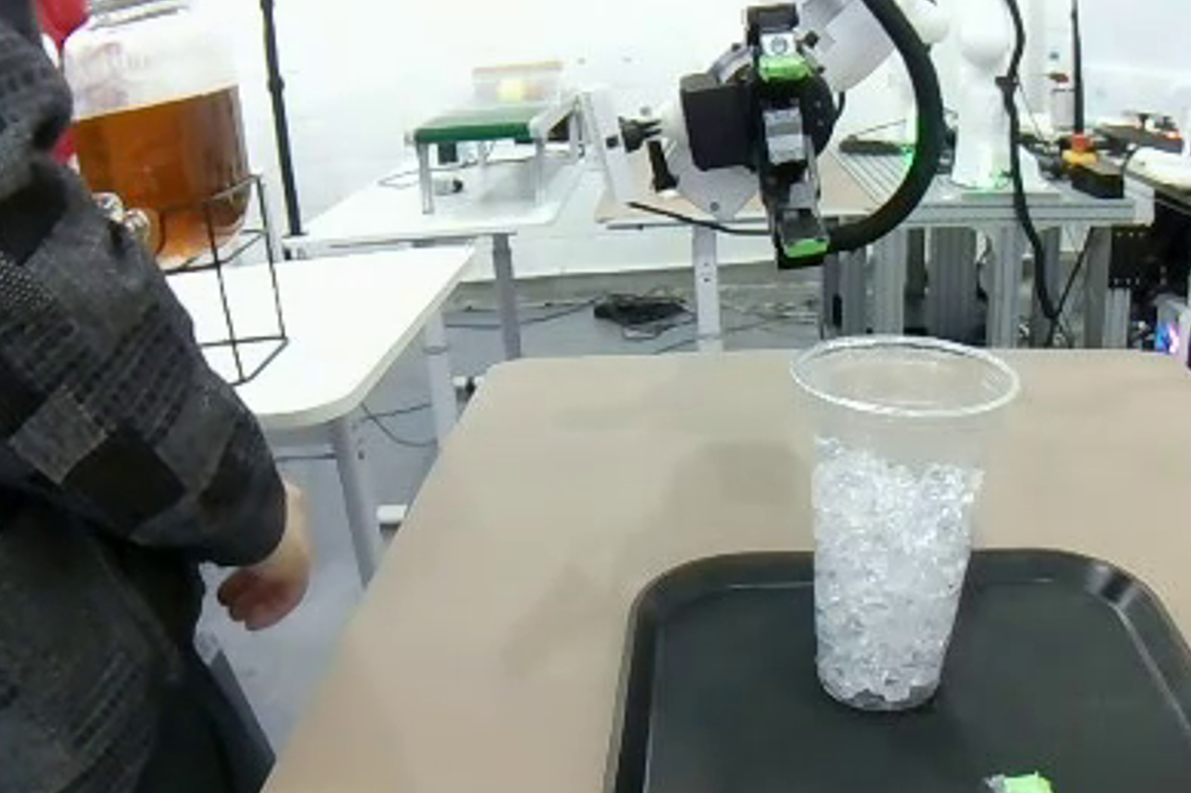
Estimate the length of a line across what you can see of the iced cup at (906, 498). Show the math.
Actual size ≈ 15.8 cm
Edge pixels: (906, 341), (906, 708)
Size in the image = 708 - 341 = 367 px
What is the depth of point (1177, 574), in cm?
56.2
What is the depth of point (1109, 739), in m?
0.44
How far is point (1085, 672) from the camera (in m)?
0.49
